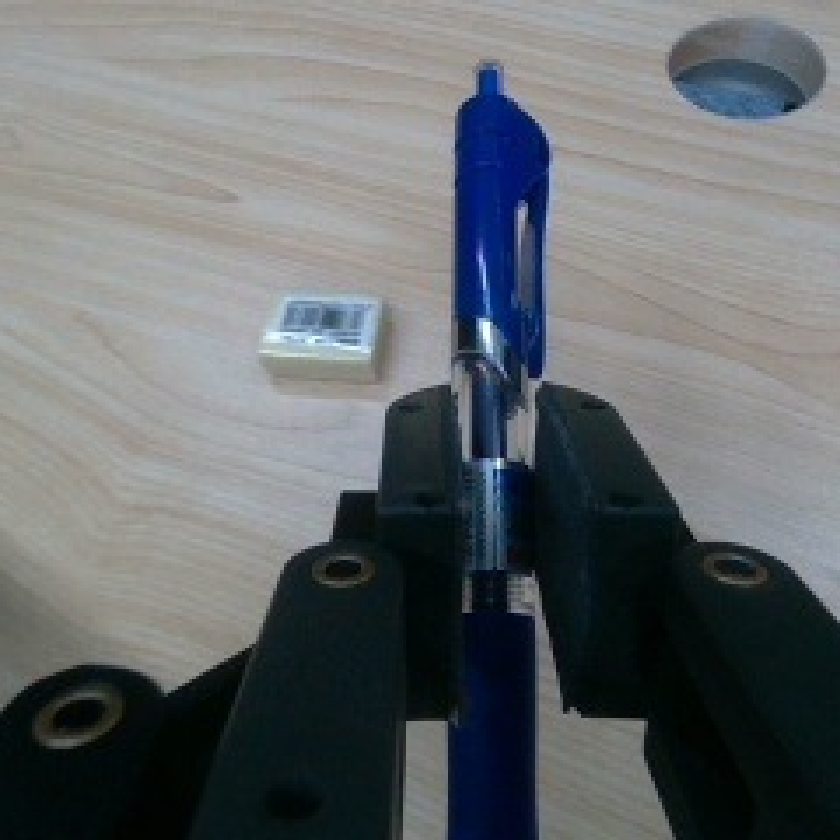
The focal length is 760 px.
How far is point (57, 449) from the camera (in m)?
0.214
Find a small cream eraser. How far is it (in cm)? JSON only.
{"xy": [323, 330], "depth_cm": 20.6}
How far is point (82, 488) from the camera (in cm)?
20.7
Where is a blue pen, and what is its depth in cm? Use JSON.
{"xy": [498, 652], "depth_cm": 9.3}
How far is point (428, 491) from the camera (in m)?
0.080
